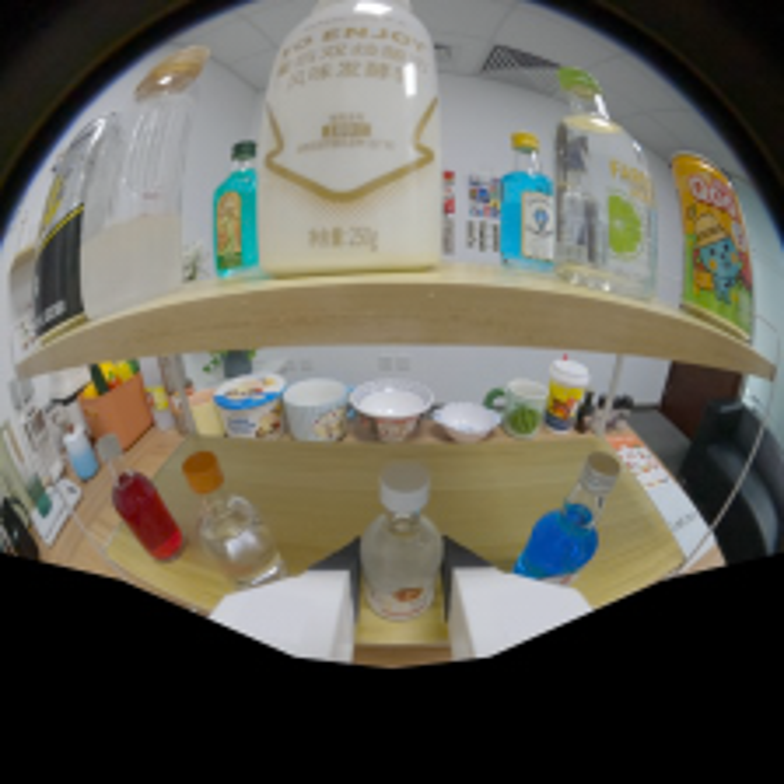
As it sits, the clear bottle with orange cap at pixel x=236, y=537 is 9.7 cm tall.
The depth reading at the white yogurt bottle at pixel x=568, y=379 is 52.1 cm.
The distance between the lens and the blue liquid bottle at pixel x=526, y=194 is 13.4 cm.
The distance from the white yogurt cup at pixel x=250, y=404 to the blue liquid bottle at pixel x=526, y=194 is 49.9 cm.
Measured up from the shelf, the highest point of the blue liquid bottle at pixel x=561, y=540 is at 9.8 cm.
